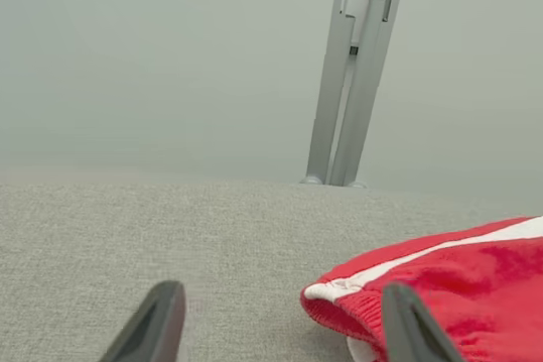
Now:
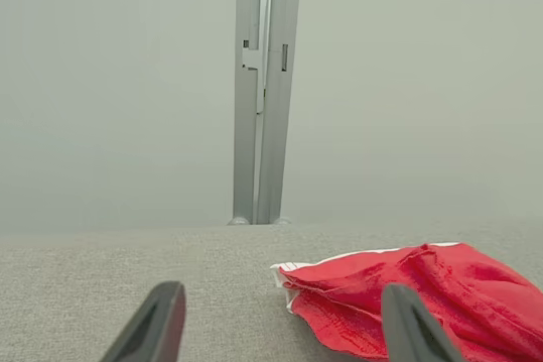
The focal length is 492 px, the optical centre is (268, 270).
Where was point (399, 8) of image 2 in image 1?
out of view
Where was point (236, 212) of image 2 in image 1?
[310, 170]
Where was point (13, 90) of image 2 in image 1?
[98, 16]
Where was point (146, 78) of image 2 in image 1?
[236, 15]
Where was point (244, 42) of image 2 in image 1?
out of view
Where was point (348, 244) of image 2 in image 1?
[446, 219]
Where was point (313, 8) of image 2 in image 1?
out of view
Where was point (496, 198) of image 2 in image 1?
out of view
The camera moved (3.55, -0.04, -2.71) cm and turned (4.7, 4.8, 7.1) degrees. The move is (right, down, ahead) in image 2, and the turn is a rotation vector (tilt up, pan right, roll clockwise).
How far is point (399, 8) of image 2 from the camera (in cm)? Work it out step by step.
Same point in image 1: out of view, so can't triangulate
Depth by eye ≈ 67.9 cm
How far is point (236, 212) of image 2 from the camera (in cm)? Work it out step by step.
Same point in image 1: (310, 170)
Lens distortion: small
Corrected for the turn = (310, 170) rotated by (-4.7, -4.8, -7.1) degrees = (258, 210)
Parallax in x = 258 - 236 = 22 px
Pixels from centre = 258 - 268 = -10 px
Depth = (focal length × move right - pixels from centre × move ahead) / parallax = (492 × 3.55 - (-10) × (-2.71)) / 22 = (1746.6 - 27.1) / 22 = 1719.5 / 22 = 78.2 cm
